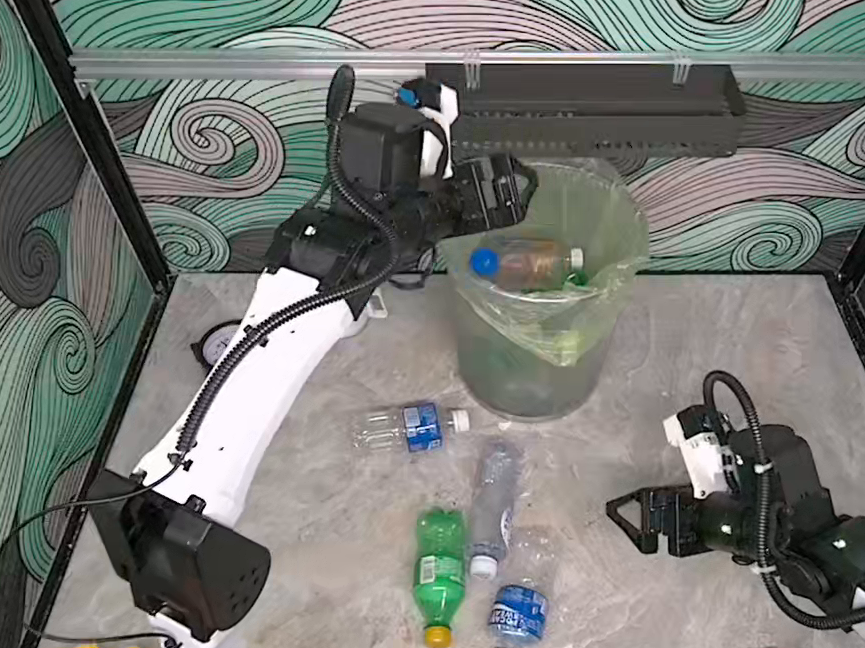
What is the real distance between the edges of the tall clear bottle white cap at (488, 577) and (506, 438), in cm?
18.9
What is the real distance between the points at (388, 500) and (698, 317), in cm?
58.0
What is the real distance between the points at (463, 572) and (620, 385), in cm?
38.7
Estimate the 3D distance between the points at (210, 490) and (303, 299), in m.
0.141
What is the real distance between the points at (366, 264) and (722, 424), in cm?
40.2
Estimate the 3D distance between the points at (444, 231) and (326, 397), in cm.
49.9
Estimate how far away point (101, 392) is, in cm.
109.4
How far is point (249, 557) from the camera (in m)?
0.511
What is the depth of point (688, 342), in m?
1.147
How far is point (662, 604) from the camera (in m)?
0.882
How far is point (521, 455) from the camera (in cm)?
101.3
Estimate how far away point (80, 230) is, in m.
1.041
